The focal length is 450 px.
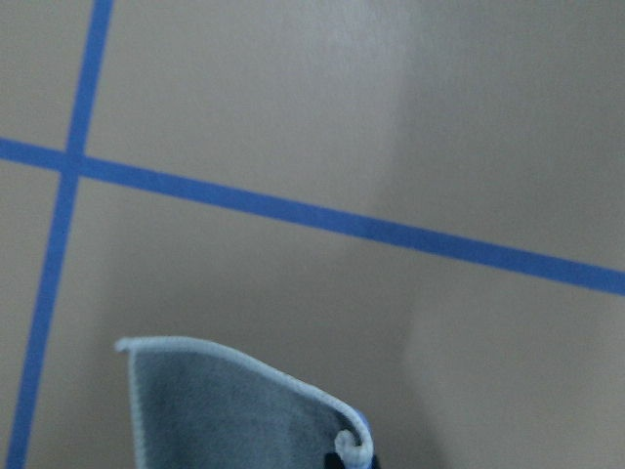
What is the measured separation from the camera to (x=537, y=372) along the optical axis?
20.1cm

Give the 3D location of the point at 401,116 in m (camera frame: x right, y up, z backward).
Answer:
(0.040, 0.053, -0.205)

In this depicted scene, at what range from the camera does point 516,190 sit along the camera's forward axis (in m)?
0.202

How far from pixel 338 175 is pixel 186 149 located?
2.88 inches

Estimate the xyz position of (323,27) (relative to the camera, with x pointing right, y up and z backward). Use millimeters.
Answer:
(5, 94, -208)

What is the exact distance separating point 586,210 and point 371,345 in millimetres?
113

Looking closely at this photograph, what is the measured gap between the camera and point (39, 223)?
22.0cm

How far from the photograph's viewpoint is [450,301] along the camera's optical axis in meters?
0.204

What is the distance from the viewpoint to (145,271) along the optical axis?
8.51 inches

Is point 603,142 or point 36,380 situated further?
point 36,380

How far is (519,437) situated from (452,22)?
0.619ft

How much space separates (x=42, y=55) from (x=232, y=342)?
16.7cm

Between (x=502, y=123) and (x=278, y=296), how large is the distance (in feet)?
0.420

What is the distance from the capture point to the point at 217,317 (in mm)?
213

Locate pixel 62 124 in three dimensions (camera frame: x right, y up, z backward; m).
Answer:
(-0.122, 0.053, -0.219)

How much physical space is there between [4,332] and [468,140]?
24.1 centimetres

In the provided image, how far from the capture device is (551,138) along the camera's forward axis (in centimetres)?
20.0

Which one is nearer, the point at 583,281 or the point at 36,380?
the point at 583,281

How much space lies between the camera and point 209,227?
0.213 metres

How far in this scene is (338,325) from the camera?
0.685 feet
